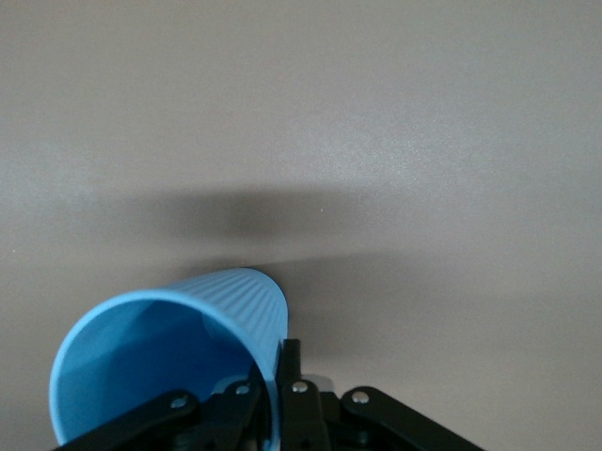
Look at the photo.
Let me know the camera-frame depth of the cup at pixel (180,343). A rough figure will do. I'd say 0.20m.
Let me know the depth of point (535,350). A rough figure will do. I'd say 0.22m.
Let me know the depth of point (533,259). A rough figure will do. I'd say 0.22m.
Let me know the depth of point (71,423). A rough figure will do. I'd say 0.13m.
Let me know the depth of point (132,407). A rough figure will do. I'd say 0.16m.
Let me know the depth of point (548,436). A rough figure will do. I'd say 0.23m.
